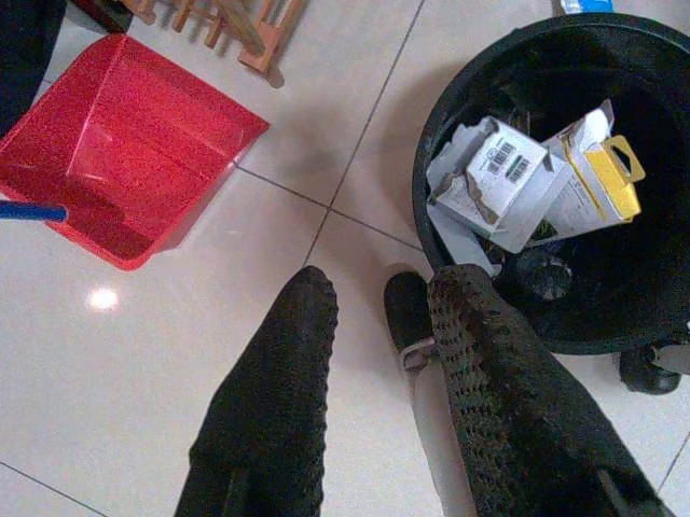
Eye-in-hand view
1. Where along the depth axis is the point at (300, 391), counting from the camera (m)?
Approximately 0.065 metres.
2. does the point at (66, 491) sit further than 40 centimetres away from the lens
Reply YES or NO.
YES
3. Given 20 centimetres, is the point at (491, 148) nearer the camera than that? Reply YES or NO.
NO
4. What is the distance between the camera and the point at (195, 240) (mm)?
Estimated at 640 millimetres.
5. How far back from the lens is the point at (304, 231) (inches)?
Around 24.7 inches.
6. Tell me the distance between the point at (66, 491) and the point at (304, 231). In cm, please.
They're about 54.5 centimetres apart.
